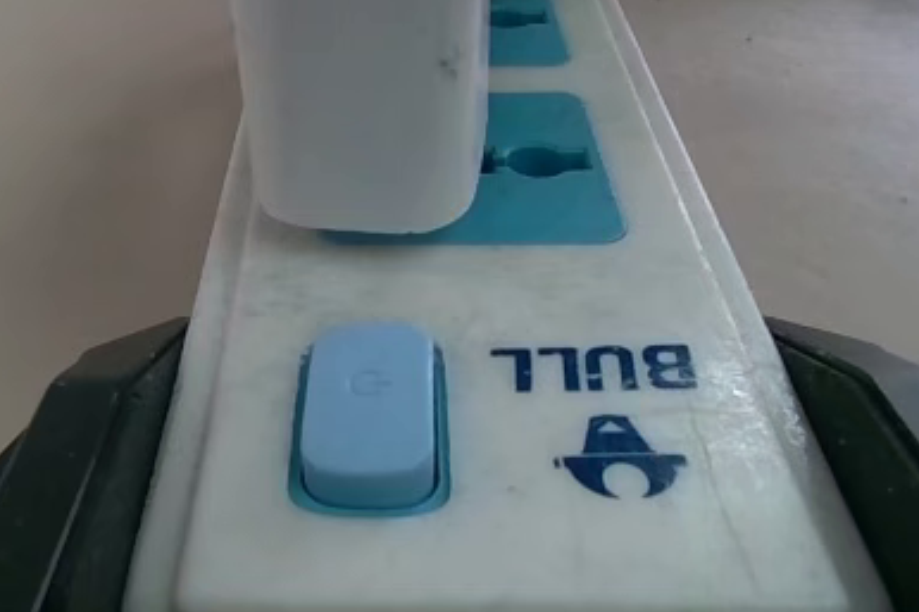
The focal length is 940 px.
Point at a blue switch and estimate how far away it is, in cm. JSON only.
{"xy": [370, 384], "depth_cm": 8.3}
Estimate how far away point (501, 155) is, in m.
0.116
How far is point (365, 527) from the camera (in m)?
0.074
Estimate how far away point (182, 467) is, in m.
0.080
